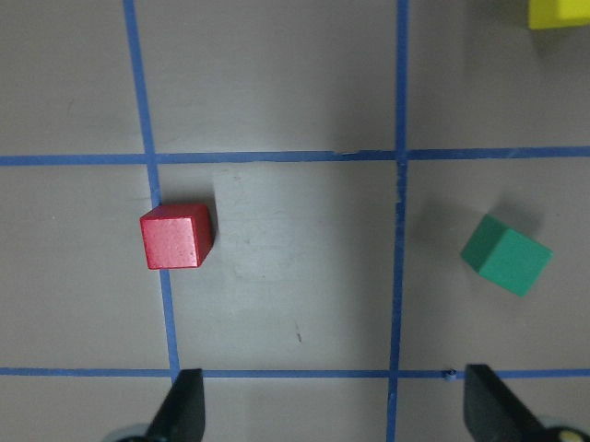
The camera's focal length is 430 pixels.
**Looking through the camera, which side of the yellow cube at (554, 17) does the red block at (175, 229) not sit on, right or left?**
right

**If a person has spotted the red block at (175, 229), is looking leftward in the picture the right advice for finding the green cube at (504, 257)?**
no

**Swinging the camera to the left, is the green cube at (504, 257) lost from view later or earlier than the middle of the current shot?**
earlier

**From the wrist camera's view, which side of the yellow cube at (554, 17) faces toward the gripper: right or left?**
left

